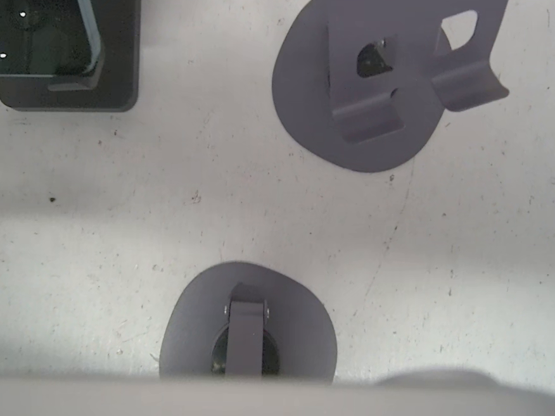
Report the depth value at the point at (264, 279). Answer in millimeters.
211mm
Camera-to-point at (310, 303) range? Answer in millimeters.
213mm
I'd like the distance from the camera to the point at (284, 328). Answer in millimeters.
212mm
